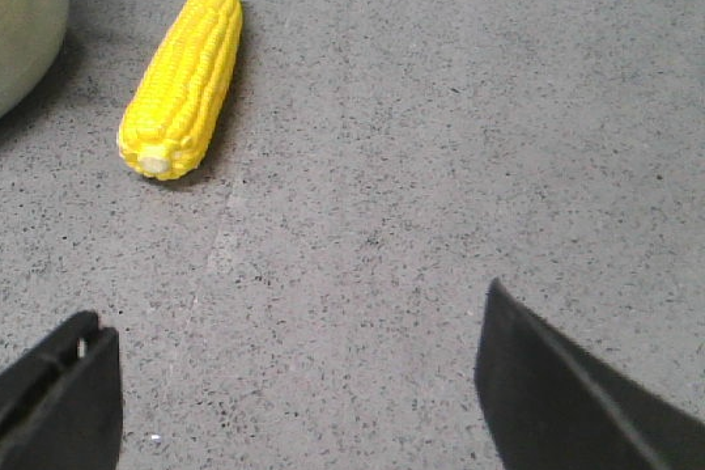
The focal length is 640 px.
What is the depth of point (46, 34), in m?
0.401
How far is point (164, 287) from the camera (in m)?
0.329
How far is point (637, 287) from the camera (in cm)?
31.9
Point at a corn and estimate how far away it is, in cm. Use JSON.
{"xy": [169, 122], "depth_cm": 34.4}
